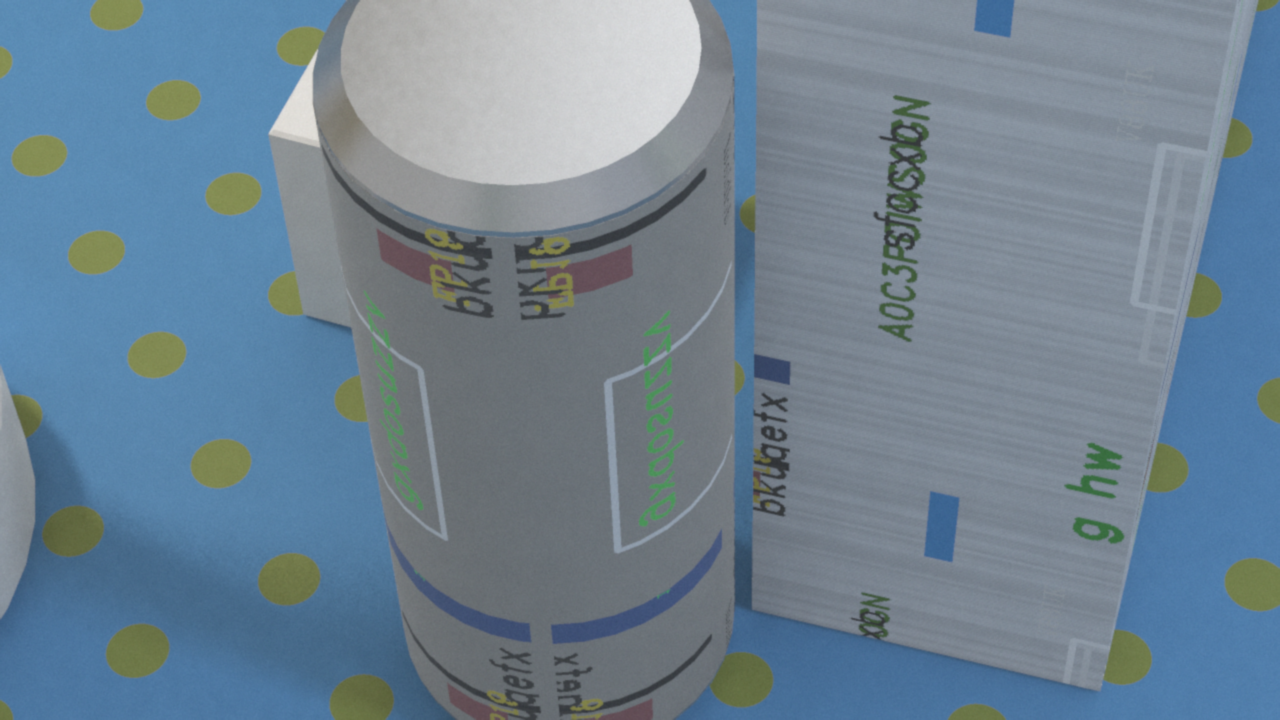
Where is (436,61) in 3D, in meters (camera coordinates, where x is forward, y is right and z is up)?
(0.352, -0.025, 0.037)

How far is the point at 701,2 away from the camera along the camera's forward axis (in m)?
0.360

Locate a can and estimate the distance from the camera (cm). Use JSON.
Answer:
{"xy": [544, 339], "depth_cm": 35.6}

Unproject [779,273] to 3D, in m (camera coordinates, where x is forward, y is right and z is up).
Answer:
(0.389, 0.019, 0.012)

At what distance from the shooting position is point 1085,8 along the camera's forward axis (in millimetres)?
333

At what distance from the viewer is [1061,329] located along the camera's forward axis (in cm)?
38.1

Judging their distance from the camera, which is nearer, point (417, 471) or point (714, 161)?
point (714, 161)

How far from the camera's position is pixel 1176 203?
355 millimetres

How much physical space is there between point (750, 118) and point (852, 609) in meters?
0.114

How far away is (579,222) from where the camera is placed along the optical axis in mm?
340

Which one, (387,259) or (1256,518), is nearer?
(387,259)

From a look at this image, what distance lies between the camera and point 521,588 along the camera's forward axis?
40.2 centimetres

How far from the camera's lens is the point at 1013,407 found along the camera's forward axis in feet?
1.303

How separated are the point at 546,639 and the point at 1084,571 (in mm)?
81

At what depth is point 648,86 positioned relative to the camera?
13.70 inches

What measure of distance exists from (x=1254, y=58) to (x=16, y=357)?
234mm

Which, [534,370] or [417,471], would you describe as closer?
[534,370]

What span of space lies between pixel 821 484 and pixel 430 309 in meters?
0.091
